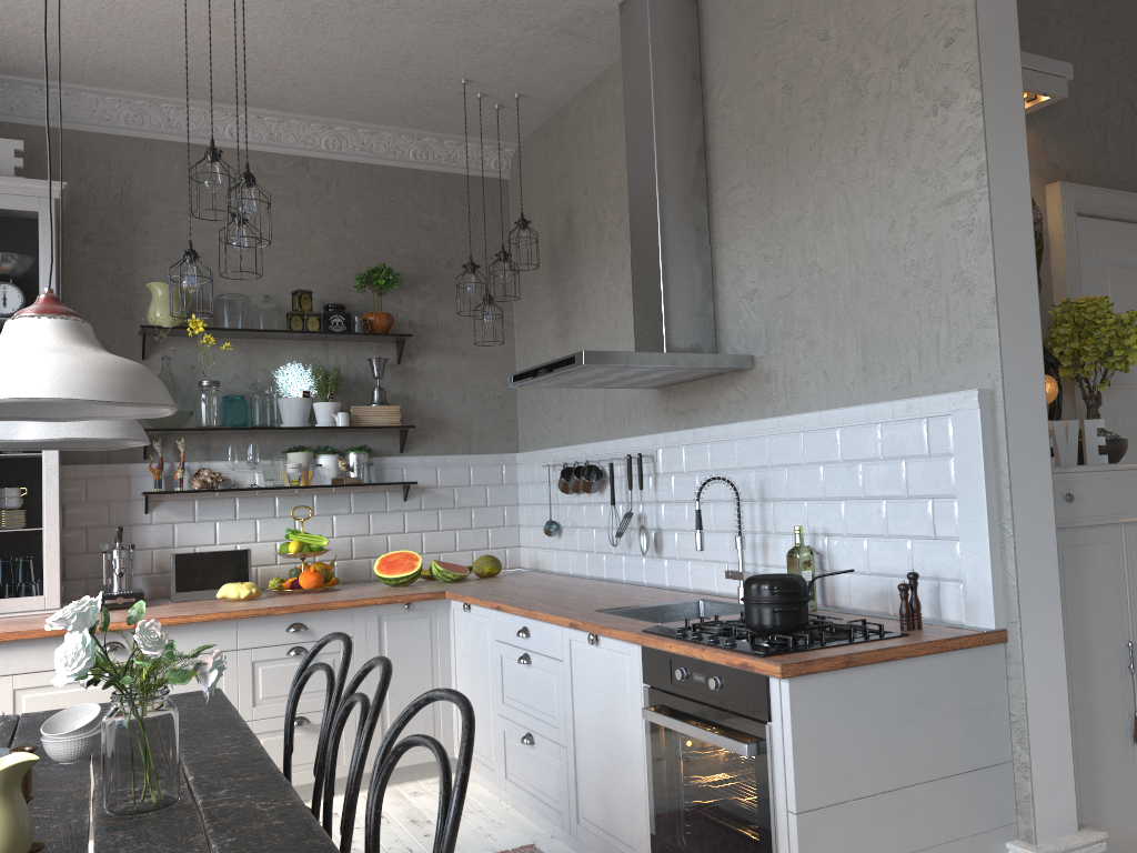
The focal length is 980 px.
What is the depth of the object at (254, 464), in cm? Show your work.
Edge pixels: (252, 442), (256, 486)
Physical size ≈ 21.8 cm
Size in the image = √((256 − 252)² + (486 − 442)²) = 44 px
Depth = focal length × physical size / size in the image = 980 × 21.8 / 44 = 485.5 cm
